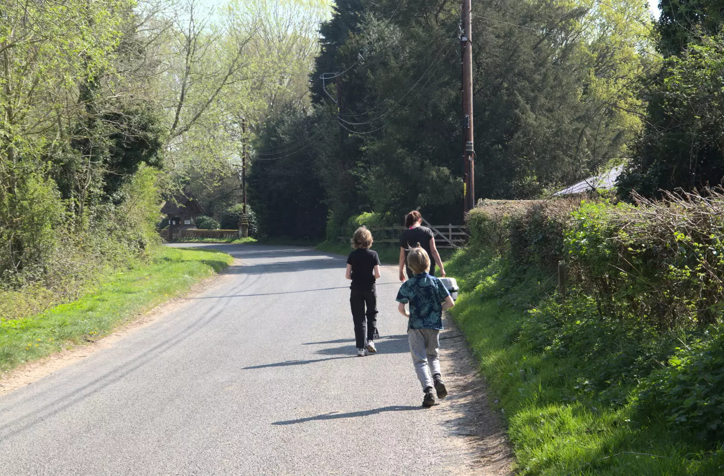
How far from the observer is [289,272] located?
2595 cm

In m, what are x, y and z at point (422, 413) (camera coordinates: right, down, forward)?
(0.60, 1.74, 6.55)

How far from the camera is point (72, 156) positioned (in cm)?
1948

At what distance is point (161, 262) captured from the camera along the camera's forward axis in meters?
25.8

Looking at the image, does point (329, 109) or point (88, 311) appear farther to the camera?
point (329, 109)

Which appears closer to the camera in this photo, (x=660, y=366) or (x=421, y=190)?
(x=660, y=366)

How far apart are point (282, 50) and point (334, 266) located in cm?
3606

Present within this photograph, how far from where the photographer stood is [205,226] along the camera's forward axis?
77.8 m

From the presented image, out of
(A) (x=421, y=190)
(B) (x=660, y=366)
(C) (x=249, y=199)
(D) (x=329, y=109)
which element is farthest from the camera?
(C) (x=249, y=199)

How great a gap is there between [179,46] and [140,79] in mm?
5665

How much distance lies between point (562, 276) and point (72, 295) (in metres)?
11.7

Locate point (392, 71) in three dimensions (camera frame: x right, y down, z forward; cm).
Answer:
(146, -807, 3198)

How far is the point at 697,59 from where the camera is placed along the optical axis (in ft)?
37.5

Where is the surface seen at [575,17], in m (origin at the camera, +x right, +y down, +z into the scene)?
(11.00, -11.36, 33.94)

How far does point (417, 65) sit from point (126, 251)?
1577 cm

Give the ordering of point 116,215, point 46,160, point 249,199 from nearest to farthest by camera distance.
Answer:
point 46,160 → point 116,215 → point 249,199

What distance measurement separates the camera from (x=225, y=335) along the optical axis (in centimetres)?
1166

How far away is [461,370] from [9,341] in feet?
22.4

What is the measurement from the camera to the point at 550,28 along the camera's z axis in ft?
111

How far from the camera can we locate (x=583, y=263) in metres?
7.47

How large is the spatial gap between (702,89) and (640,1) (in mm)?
33370

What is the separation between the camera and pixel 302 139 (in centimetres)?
5456

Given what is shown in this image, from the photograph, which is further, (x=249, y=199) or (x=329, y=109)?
(x=249, y=199)
